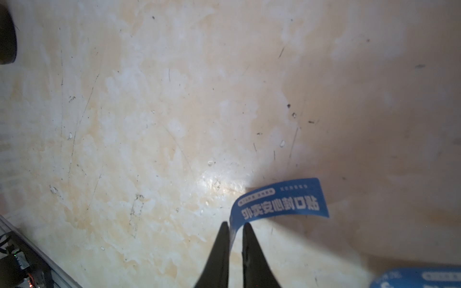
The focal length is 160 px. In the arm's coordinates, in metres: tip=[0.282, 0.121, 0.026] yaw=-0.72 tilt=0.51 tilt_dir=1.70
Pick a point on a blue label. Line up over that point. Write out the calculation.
Blue label: at (279, 199)
Where the gripper would land: (243, 217)
Gap right in the image ≈ 0.023 m
Gap up in the image ≈ 0.016 m
Image right, in the arm's axes = (cos(yaw), sin(yaw)) = (cos(-0.72), sin(-0.72)) = (0.752, -0.659)
Image up, in the arm's axes = (-sin(yaw), cos(yaw)) = (0.659, 0.752)
Move = gap right · image right + gap up · image up = 0.023 · (0.752, -0.659) + 0.016 · (0.659, 0.752) = (0.028, -0.003) m
Target = tip + move = (0.282, 0.121) + (0.028, -0.003) = (0.310, 0.118) m
Length of the move = √(0.028² + (-0.003)²) = 0.028 m
Lined up to begin with (within 0.02 m)? 0.028 ≥ 0.02, so no
